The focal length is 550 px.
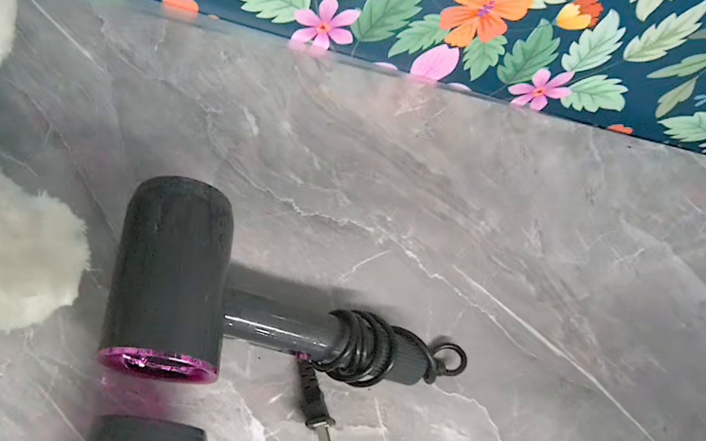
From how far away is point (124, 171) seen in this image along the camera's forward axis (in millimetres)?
385

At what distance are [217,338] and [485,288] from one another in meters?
0.28

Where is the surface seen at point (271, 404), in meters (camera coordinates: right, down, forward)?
(-0.060, 0.124, 0.378)

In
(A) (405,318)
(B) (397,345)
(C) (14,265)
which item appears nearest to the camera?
(C) (14,265)

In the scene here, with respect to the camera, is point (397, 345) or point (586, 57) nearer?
point (397, 345)

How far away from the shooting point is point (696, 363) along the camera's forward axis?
0.61m

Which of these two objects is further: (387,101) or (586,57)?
(586,57)

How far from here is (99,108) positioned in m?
0.39

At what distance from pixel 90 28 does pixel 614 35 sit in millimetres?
461

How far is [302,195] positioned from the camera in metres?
0.46

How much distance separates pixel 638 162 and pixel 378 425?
17.32 inches

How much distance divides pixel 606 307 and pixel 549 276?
0.07 metres

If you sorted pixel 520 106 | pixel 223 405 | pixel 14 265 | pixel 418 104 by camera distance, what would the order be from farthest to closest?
pixel 520 106 → pixel 418 104 → pixel 223 405 → pixel 14 265

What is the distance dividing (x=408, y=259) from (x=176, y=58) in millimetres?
252

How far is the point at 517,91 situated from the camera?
0.63m

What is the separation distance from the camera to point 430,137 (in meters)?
0.55

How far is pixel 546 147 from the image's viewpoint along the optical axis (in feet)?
2.05

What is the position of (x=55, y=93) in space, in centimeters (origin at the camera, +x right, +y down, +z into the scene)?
(-22.3, -9.0, 37.9)

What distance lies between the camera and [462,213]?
536mm

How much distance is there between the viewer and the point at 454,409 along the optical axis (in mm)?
455

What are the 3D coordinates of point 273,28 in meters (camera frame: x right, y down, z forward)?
(-0.077, -0.161, 0.504)

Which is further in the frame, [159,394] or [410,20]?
[410,20]
